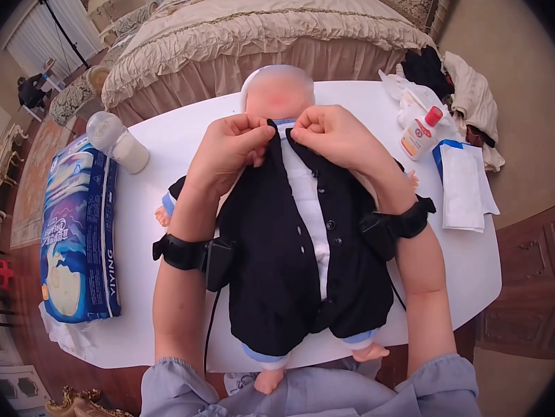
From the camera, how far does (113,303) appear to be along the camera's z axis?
0.263 meters

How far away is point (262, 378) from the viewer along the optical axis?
231 millimetres

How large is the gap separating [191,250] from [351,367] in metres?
0.384

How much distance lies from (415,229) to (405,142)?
0.228 metres

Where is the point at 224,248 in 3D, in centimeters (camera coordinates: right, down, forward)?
(-5.6, 4.2, 21.7)

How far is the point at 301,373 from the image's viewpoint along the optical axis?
0.276 metres

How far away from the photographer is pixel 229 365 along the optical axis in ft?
0.861

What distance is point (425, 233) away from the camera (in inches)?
8.59

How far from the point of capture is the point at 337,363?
339 mm

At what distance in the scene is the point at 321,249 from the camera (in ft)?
0.689

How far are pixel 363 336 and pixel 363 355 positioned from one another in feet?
0.174

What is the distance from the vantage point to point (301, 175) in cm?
24.8

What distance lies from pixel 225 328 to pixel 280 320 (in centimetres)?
10.0

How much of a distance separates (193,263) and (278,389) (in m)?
0.223

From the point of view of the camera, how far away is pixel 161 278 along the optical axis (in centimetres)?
22.5

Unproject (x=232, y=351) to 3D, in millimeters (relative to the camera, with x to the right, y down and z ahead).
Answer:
(-66, 215, 261)

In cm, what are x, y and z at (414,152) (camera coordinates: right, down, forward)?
(26.8, -10.9, 34.3)
